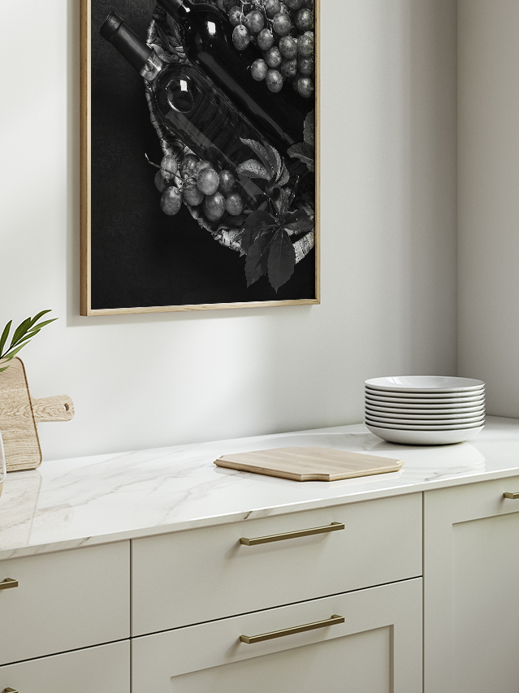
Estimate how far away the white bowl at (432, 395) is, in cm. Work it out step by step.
Edges: (365, 395), (484, 392)
Real span: about 26.6 cm
Apparent span = sqrt((484 - 365)^2 + (395 - 392)^2) = 119 px
Focal length: about 1040 px
Distance = focal length * real span / apparent span = 1040 * 26.6 / 119 = 232.5 cm
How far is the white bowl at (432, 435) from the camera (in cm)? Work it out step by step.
Edges: (369, 430), (480, 430)
Real span: about 24.9 cm
Apparent span = 480 - 369 = 111 px
Distance = focal length * real span / apparent span = 1040 * 24.9 / 111 = 233.3 cm
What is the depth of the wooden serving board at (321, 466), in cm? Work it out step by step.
Edges: (215, 464), (402, 464)
Real span: about 37.5 cm
Apparent span = 402 - 215 = 187 px
Distance = focal length * real span / apparent span = 1040 * 37.5 / 187 = 208.6 cm
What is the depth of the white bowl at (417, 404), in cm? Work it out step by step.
Edges: (365, 403), (484, 402)
Real span: about 26.9 cm
Apparent span = sqrt((484 - 365)^2 + (403 - 402)^2) = 119 px
Distance = focal length * real span / apparent span = 1040 * 26.9 / 119 = 235.1 cm
